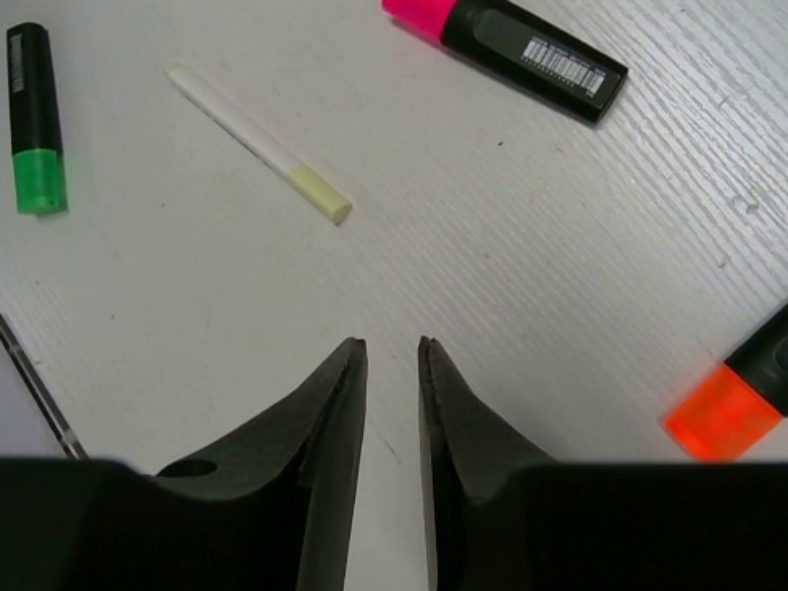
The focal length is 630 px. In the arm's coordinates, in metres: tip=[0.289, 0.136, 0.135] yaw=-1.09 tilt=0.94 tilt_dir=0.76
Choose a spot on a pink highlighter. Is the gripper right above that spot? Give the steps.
Pink highlighter: at (448, 8)
Spot straight below the gripper: (507, 325)
Gap right in the image ≈ -0.021 m
Gap up in the image ≈ 0.128 m
Image right, in the arm's axes = (cos(yaw), sin(yaw)) = (cos(-1.09), sin(-1.09)) = (0.462, -0.887)
Image up, in the arm's axes = (-sin(yaw), cos(yaw)) = (0.887, 0.462)
Move = gap right × image right + gap up × image up = -0.021 × (0.462, -0.887) + 0.128 × (0.887, 0.462) = (0.104, 0.078) m
New position = tip + move = (0.289, 0.136) + (0.104, 0.078) = (0.393, 0.214) m
Distance to move = √(0.104² + 0.078²) = 0.130 m
Lined up (within 0.02 m)? 0.130 ≥ 0.02, so no
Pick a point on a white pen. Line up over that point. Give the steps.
White pen: at (312, 186)
Spot straight below the gripper: (507, 325)
Gap right in the image ≈ -0.089 m
Gap up in the image ≈ 0.061 m
Image right, in the arm's axes = (cos(yaw), sin(yaw)) = (cos(-1.09), sin(-1.09)) = (0.462, -0.887)
Image up, in the arm's axes = (-sin(yaw), cos(yaw)) = (0.887, 0.462)
Move = gap right × image right + gap up × image up = -0.089 × (0.462, -0.887) + 0.061 × (0.887, 0.462) = (0.013, 0.107) m
New position = tip + move = (0.289, 0.136) + (0.013, 0.107) = (0.302, 0.243) m
Distance to move = √(0.013² + 0.107²) = 0.108 m
Lined up already (within 0.02 m)? 0.108 ≥ 0.02, so no
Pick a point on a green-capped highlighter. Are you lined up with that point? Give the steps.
Green-capped highlighter: at (33, 81)
Spot straight below the gripper: (507, 325)
Gap right in the image ≈ -0.261 m
Gap up in the image ≈ 0.127 m
Image right, in the arm's axes = (cos(yaw), sin(yaw)) = (cos(-1.09), sin(-1.09)) = (0.462, -0.887)
Image up, in the arm's axes = (-sin(yaw), cos(yaw)) = (0.887, 0.462)
Move = gap right × image right + gap up × image up = -0.261 × (0.462, -0.887) + 0.127 × (0.887, 0.462) = (-0.008, 0.290) m
New position = tip + move = (0.289, 0.136) + (-0.008, 0.290) = (0.281, 0.426) m
Distance to move = √((-0.008)² + 0.290²) = 0.290 m
Lined up (within 0.02 m)? 0.290 ≥ 0.02, so no
